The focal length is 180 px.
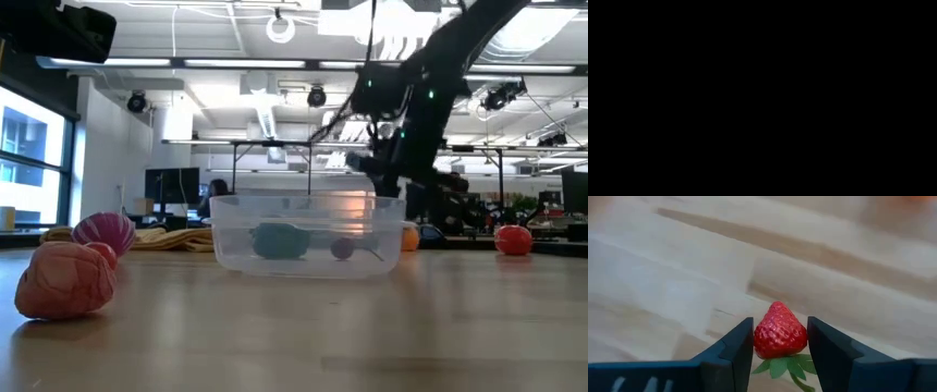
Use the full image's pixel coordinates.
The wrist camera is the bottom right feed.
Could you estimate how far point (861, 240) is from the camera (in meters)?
0.151

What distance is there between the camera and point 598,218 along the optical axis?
18.2 centimetres

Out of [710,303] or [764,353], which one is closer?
[764,353]

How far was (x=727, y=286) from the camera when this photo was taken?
161 millimetres

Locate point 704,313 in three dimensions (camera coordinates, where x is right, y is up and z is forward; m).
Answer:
(-0.055, -0.017, 0.162)

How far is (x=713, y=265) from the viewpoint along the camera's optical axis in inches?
6.45

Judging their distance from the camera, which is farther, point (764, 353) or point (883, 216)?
point (883, 216)

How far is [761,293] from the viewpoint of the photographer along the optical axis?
157 mm

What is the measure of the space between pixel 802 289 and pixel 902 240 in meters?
0.093

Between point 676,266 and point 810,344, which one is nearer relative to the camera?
point 810,344

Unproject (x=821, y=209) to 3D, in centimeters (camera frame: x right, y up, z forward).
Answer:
(5.0, 7.6, 15.6)

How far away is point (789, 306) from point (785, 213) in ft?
0.276

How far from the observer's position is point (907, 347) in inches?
5.53

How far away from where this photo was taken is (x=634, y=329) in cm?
16.8

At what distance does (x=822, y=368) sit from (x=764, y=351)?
0.106ft

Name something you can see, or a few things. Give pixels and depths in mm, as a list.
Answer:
- red toy strawberry (780, 332): 100 mm
- green leaves (779, 366): 103 mm

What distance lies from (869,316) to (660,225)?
211 millimetres

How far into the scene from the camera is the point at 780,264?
0.157 meters
